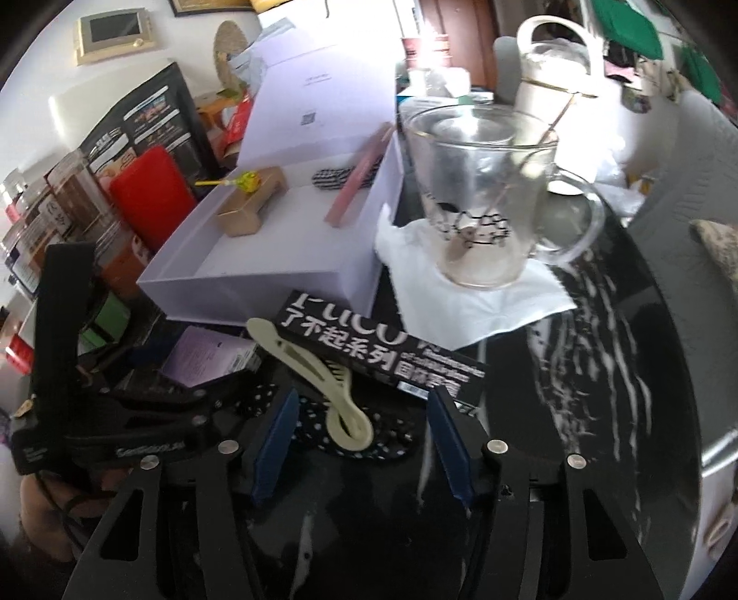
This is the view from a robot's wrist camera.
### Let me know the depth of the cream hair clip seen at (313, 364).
Approx. 156 millimetres

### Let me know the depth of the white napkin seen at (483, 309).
Approx. 174 millimetres

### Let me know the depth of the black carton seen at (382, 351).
Approx. 140 millimetres

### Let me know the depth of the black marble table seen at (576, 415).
Approx. 119 millimetres

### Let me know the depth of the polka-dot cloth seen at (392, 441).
Approx. 134 millimetres

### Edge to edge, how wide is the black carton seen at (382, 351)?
Approx. 28 millimetres

